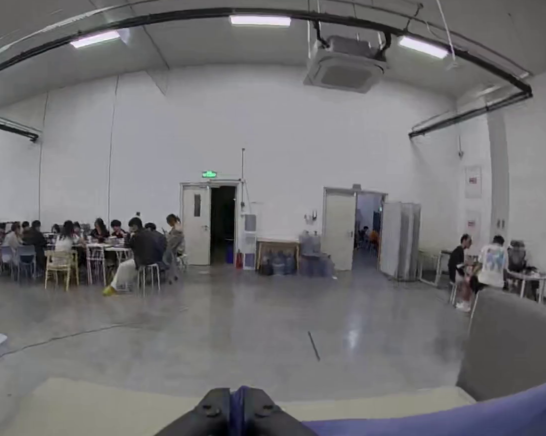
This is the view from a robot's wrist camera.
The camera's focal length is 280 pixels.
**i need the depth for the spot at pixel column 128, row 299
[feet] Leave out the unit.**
12.1

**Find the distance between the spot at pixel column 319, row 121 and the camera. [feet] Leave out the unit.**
23.4

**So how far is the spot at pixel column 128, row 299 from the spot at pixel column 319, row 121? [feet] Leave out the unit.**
19.9

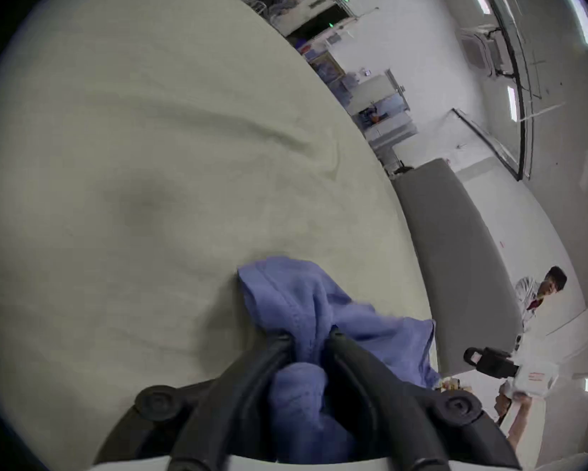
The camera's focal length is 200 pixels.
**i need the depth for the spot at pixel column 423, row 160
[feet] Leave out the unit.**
23.5

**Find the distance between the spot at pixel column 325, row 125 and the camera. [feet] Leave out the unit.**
1.5

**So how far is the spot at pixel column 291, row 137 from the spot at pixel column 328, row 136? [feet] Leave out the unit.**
0.7

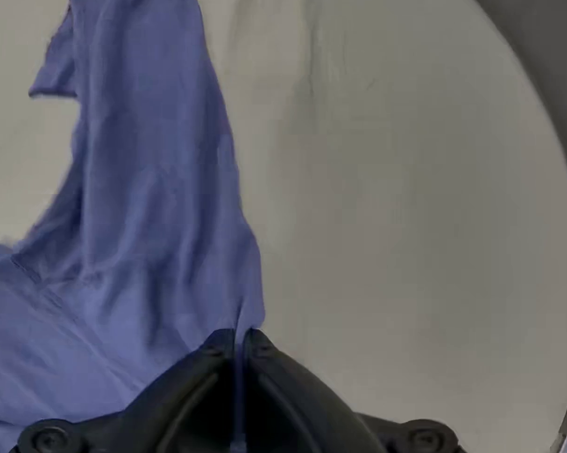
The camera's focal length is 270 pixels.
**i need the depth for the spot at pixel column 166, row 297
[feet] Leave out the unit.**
0.5

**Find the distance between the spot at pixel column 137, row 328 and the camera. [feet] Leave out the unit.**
0.5

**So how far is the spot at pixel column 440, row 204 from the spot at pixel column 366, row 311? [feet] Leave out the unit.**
0.3

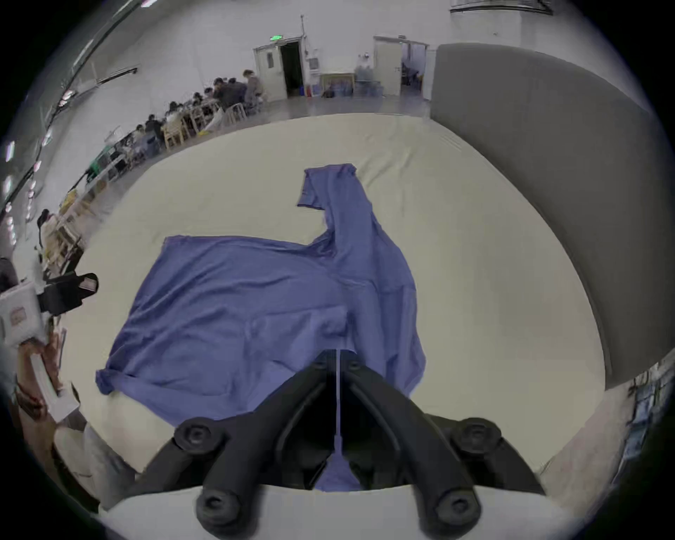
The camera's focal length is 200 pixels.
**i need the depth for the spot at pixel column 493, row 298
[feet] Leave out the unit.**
0.8

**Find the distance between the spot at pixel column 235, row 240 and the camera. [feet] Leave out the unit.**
1.1

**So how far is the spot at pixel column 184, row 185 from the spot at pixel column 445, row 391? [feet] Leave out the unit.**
2.9

